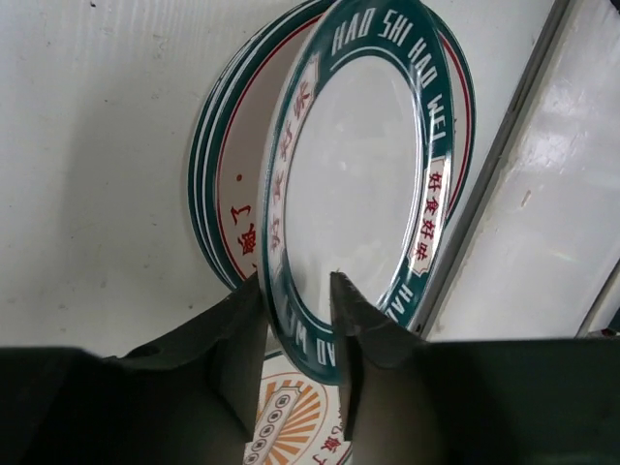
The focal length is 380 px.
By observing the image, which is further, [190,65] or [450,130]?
[450,130]

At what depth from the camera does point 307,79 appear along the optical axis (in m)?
0.14

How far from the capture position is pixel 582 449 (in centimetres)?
2.8

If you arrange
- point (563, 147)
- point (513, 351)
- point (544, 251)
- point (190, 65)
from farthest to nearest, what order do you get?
point (544, 251)
point (563, 147)
point (190, 65)
point (513, 351)

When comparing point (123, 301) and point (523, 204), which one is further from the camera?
point (523, 204)

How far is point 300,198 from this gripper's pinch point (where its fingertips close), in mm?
53

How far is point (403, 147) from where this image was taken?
220 millimetres

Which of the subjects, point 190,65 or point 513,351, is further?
point 190,65

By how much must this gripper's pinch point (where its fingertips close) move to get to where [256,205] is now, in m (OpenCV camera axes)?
(-0.024, -0.033, 0.050)

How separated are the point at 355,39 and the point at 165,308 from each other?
0.16 m

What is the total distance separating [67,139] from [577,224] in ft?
1.72

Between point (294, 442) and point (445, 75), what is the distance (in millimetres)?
299

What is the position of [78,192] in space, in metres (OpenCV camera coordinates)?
(-0.099, -0.019, 0.159)

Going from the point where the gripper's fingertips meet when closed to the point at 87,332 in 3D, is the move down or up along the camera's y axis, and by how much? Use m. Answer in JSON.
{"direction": "down", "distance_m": 0.031}

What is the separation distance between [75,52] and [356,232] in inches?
6.08

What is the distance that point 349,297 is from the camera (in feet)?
0.36

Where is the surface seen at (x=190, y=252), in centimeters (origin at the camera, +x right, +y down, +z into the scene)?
(-6.4, 0.8, 19.8)

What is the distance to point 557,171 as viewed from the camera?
0.38 metres

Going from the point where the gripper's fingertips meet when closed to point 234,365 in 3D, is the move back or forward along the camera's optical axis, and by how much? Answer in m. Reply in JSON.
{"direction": "back", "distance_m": 0.062}

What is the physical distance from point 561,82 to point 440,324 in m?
0.24

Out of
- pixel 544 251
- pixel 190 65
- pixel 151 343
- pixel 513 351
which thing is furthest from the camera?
pixel 544 251

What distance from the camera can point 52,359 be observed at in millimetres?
33

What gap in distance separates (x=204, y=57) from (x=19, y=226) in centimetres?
10.4

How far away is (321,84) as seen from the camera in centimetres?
16.0

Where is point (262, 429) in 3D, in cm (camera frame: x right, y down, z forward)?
(-3.9, 14.6, 28.7)

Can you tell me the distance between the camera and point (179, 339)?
8.1 cm

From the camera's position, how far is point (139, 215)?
0.579 feet
